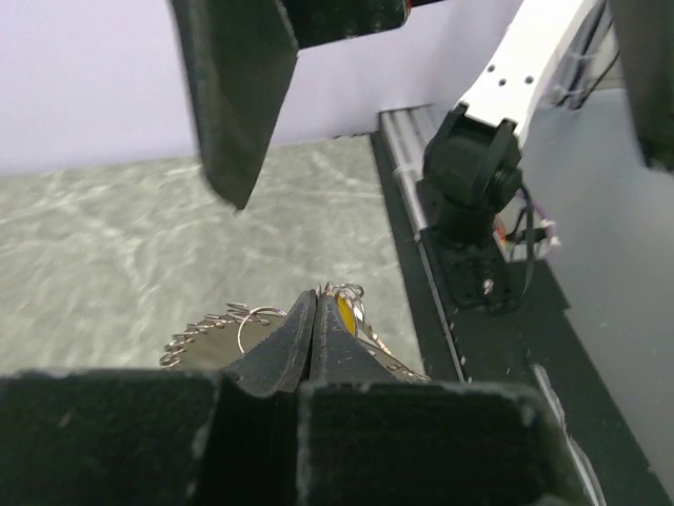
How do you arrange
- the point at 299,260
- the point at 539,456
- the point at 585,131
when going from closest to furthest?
the point at 539,456 < the point at 299,260 < the point at 585,131

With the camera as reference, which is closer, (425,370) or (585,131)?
(425,370)

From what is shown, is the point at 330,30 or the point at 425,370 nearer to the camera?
the point at 330,30

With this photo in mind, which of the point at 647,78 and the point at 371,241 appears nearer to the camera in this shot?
the point at 647,78

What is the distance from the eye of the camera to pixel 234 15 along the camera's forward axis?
10.3cm

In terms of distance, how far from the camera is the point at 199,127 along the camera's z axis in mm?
95

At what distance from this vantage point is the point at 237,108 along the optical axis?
103 millimetres

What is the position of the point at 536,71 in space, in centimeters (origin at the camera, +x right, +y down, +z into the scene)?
(17.2, -15.8, 34.9)

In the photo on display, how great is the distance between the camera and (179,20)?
9.4 cm

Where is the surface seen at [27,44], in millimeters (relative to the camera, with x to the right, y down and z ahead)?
(-416, -285, 552)

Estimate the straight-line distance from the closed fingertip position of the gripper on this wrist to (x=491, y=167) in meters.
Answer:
0.27

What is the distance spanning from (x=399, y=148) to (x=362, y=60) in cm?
14.3

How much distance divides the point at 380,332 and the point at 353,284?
6.6 centimetres

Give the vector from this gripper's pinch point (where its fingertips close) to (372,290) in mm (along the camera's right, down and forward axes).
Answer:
(46, 20, 298)

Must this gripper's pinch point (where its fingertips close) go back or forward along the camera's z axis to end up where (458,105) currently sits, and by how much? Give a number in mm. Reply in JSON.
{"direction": "forward", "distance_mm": 228}

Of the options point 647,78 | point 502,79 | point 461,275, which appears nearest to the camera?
point 647,78

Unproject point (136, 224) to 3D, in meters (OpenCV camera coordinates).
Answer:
(-0.266, -0.042, 0.547)

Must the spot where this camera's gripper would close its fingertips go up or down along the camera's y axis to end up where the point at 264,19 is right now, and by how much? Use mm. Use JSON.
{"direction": "up", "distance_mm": 85}

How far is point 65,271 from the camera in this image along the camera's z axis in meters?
0.50

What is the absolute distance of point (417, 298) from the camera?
440mm

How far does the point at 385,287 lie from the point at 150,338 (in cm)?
25.4

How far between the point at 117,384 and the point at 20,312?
1.796 ft

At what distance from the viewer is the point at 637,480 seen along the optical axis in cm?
30.9

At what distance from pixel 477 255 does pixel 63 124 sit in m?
0.64

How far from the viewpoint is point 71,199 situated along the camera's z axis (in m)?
0.59

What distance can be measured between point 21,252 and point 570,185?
715mm

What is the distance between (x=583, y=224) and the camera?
0.48 metres
